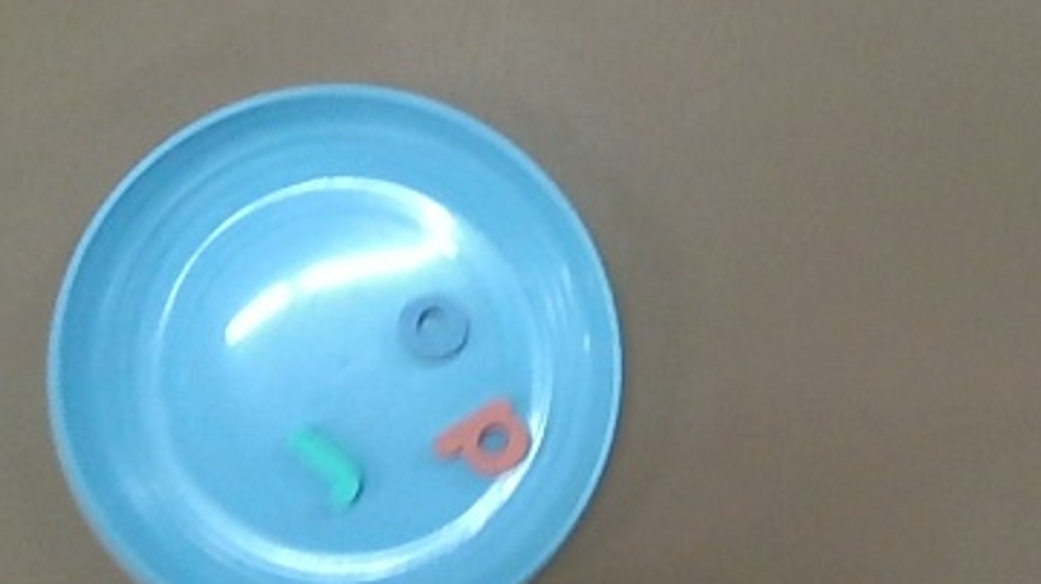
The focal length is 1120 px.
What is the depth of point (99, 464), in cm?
39.1
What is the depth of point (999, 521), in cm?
42.8
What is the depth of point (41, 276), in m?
0.411
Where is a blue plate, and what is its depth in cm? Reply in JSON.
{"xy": [331, 371], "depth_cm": 41.1}
